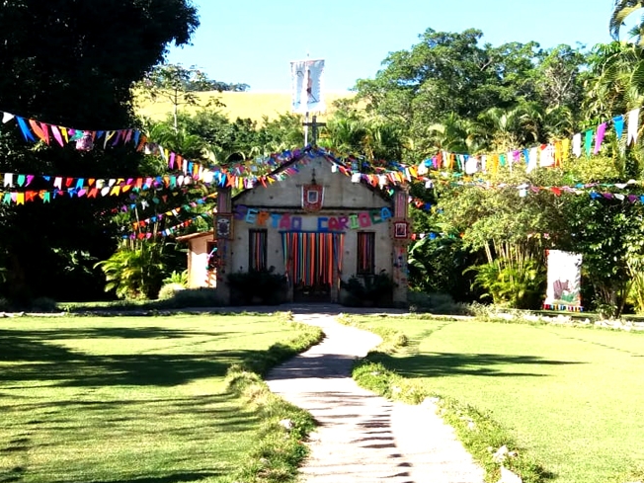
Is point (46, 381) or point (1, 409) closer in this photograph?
point (1, 409)

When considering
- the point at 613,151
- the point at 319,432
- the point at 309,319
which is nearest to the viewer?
the point at 319,432

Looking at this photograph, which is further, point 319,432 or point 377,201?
point 377,201

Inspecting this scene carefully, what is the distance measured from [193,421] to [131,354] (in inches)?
249

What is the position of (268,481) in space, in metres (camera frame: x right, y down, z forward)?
(-0.40, 1.79, 6.70)

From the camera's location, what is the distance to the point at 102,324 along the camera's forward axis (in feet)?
71.7

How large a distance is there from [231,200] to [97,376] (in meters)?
17.7

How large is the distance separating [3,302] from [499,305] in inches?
644

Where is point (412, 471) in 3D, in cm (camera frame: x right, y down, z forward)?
(73, 185, 721)

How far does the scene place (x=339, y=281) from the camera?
3025cm

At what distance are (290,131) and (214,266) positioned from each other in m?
15.8

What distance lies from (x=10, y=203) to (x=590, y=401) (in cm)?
1769

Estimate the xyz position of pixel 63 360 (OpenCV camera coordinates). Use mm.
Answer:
(-4100, 1881, 14212)

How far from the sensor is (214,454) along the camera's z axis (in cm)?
762

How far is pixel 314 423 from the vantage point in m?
9.20

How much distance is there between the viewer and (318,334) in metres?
19.3

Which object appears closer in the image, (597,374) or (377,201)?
(597,374)

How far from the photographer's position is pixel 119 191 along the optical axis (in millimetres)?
24796

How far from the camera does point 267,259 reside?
30.2 m

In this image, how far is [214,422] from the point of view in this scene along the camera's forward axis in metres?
9.20

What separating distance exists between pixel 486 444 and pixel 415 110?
4658 cm

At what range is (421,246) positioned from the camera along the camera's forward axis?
1430 inches

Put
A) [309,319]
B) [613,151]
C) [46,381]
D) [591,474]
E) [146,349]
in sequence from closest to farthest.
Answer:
[591,474] → [46,381] → [146,349] → [309,319] → [613,151]
